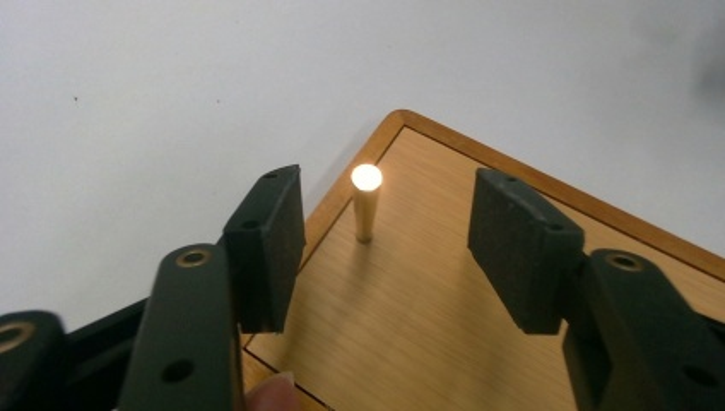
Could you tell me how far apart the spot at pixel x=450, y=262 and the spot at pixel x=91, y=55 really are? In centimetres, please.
It's about 21.3 cm.
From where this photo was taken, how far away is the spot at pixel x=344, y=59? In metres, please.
0.205 m from the camera.
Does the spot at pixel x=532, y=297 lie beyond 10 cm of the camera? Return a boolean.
false
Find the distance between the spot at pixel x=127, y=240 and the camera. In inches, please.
Around 5.7 in.
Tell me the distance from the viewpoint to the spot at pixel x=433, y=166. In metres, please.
Estimated at 0.145 m.
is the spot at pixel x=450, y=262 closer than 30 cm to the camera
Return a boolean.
true
